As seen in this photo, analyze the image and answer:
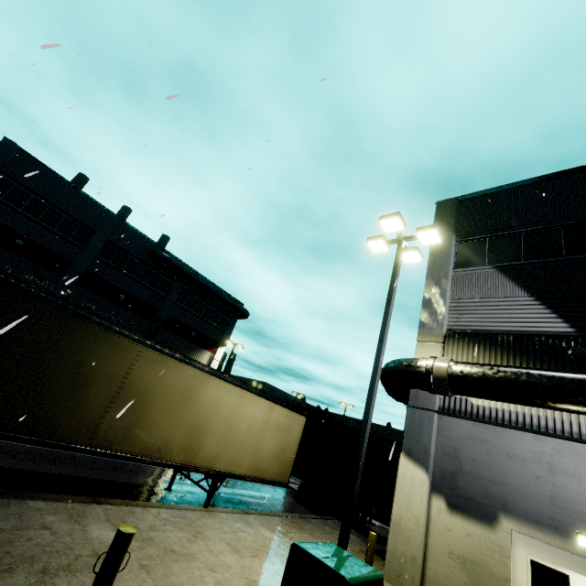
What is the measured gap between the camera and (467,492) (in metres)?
8.50

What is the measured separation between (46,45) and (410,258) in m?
10.6

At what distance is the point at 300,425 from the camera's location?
39.9ft

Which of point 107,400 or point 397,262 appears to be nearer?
point 107,400

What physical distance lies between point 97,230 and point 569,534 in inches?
1262

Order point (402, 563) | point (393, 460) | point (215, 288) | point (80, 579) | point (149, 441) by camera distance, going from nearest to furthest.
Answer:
point (80, 579), point (149, 441), point (402, 563), point (393, 460), point (215, 288)

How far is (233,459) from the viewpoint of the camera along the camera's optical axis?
9.63 m

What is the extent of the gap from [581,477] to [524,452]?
1.16 m

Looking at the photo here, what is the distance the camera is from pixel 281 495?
52.6ft

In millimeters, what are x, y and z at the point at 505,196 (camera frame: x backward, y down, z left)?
(-12742, -4201, -9258)

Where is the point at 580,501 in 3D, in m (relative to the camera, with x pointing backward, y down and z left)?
(-7.18, 5.10, -7.03)

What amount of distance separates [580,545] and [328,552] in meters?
6.10

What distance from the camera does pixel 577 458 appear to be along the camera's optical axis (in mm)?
7566

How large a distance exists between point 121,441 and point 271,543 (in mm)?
4992

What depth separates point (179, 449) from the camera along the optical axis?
327 inches

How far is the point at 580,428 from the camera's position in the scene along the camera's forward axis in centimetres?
780

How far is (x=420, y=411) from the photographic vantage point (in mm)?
10156

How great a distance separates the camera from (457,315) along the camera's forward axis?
37.2 ft

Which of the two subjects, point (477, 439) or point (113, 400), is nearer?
point (113, 400)

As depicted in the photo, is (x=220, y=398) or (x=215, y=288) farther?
(x=215, y=288)

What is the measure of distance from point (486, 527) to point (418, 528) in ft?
5.80

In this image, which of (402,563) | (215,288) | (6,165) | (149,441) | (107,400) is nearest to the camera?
(107,400)

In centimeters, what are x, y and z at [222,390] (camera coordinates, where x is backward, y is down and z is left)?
(-945, 314, 229)
